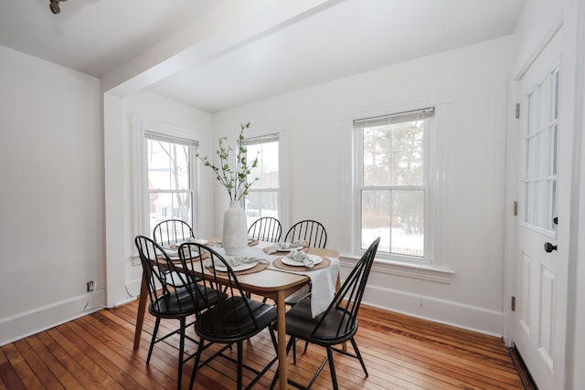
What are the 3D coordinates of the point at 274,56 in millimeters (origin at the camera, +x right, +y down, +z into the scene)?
(-170, -1328, 2445)

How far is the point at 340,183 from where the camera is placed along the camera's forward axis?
9.70 feet

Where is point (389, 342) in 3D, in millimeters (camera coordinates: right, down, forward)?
(818, 1236, 2148)

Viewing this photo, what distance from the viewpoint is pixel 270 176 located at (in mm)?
3623

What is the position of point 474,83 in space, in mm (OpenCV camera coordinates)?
(1607, -983, 2254)

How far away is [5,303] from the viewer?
7.32ft

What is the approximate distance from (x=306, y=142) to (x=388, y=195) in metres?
1.18

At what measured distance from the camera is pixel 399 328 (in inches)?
93.0

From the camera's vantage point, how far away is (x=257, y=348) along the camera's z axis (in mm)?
2080

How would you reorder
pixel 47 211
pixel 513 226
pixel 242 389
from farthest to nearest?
1. pixel 47 211
2. pixel 513 226
3. pixel 242 389

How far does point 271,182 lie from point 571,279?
9.73ft

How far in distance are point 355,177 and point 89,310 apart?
322cm

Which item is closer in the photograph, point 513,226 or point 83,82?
point 513,226

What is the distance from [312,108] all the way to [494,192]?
206 cm

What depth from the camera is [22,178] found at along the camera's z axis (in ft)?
7.61

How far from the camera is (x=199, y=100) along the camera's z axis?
355 cm

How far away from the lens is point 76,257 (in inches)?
105

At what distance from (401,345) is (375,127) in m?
2.10

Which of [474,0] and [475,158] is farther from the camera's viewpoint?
[475,158]

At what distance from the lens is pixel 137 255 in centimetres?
312

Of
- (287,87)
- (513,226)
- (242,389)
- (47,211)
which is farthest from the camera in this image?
(287,87)

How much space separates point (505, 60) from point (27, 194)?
435 centimetres

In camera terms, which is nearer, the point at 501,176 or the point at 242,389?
the point at 242,389
